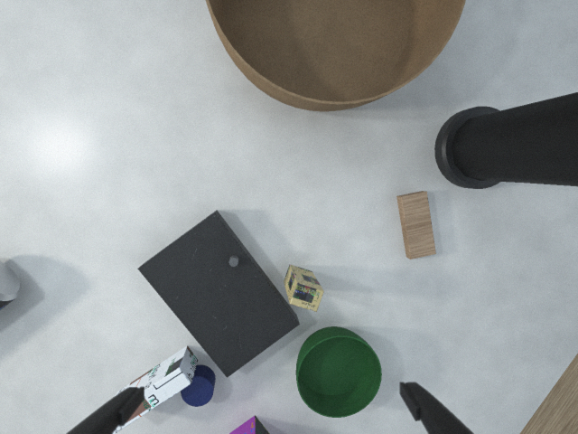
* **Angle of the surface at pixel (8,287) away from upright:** 0 deg
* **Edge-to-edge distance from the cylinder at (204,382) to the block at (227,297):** 1.7cm
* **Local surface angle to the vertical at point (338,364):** 90 deg
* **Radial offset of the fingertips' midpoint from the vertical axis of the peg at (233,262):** 2.7cm
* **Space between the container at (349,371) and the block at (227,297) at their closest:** 2.4cm
